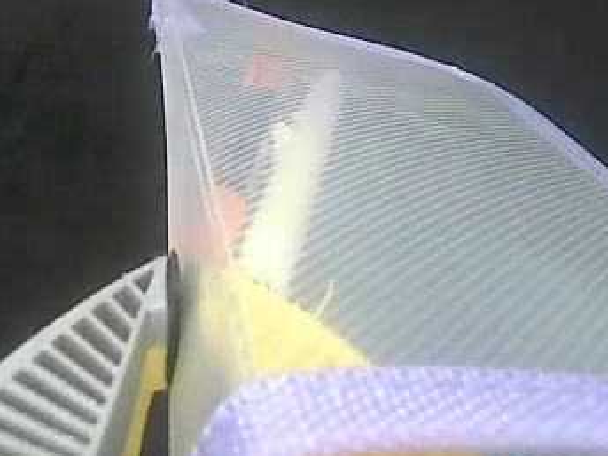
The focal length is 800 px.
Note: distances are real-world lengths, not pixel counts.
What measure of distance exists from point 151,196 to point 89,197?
2.0cm

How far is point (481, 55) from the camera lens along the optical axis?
293mm

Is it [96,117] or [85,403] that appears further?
[96,117]

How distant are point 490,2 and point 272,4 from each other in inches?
3.24

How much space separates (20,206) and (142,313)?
14.9 centimetres

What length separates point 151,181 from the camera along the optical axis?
10.26 inches

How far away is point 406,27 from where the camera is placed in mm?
288

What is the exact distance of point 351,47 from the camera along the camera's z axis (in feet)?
0.923

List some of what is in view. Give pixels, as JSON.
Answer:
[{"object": "pouch", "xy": [475, 220]}]

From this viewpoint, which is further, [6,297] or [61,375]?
[6,297]

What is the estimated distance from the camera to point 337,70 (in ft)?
0.885

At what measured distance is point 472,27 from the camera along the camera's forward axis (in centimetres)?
29.4

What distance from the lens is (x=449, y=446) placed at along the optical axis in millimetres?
88

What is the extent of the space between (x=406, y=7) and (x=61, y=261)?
0.492ft

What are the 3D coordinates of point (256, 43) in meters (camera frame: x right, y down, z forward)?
(-0.016, -0.062, 0.265)

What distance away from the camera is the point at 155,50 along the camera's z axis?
0.864ft

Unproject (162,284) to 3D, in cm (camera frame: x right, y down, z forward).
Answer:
(-2.3, 0.9, 12.9)

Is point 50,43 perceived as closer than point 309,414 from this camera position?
No
